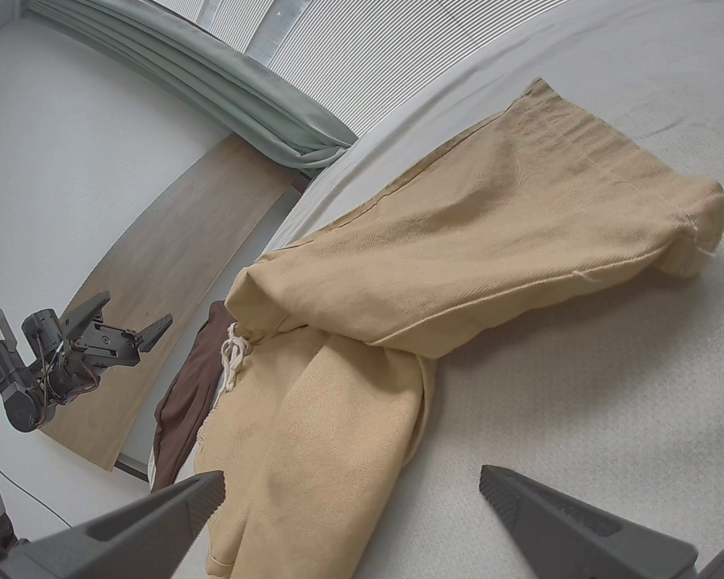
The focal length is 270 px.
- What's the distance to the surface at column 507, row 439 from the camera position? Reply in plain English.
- 2.9 inches, roughly.
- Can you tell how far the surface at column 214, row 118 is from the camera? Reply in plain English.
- Somewhere near 44.8 inches.
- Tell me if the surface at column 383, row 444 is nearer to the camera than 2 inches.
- No
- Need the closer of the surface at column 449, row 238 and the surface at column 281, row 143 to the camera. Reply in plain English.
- The closer one is the surface at column 449, row 238.
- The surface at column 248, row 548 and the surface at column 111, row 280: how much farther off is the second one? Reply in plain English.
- The gap is 25.5 inches.
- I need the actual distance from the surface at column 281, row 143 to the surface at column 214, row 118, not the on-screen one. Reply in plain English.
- My estimate is 15.2 inches.
